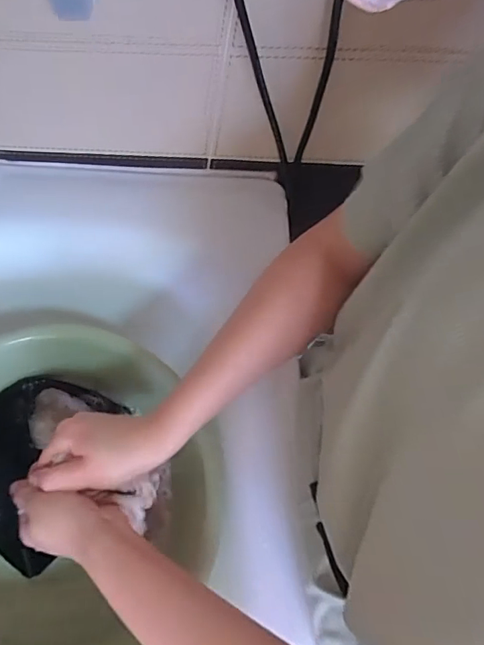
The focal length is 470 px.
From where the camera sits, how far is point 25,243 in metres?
0.526

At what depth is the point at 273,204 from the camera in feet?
1.926

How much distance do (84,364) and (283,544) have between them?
0.260m

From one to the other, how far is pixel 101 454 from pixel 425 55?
1.480ft

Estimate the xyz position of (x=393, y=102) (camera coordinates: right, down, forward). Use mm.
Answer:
(145, -229, 496)

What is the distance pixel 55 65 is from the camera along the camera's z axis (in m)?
0.417

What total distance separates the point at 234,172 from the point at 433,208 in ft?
1.151

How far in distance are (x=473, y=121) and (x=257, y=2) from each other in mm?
241

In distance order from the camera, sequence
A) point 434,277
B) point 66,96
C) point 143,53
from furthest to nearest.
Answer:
point 66,96 > point 143,53 > point 434,277

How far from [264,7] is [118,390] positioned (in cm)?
41.8

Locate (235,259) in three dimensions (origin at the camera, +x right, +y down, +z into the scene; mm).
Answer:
(-16, -83, 576)

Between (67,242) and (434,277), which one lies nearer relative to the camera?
(434,277)

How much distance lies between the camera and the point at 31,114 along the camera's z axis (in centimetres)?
47.3

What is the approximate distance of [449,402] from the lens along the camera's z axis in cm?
24.9

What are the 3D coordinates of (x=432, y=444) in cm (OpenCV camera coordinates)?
(8.3, 5.2, 25.9)

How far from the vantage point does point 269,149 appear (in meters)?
0.556

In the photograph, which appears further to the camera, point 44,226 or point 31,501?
point 44,226

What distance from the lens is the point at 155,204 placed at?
567mm

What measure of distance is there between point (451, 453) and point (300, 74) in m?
0.366

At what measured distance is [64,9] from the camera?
328mm

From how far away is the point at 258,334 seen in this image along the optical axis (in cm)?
39.2

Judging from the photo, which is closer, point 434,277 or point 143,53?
point 434,277

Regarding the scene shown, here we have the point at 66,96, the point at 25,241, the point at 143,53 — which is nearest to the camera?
the point at 143,53
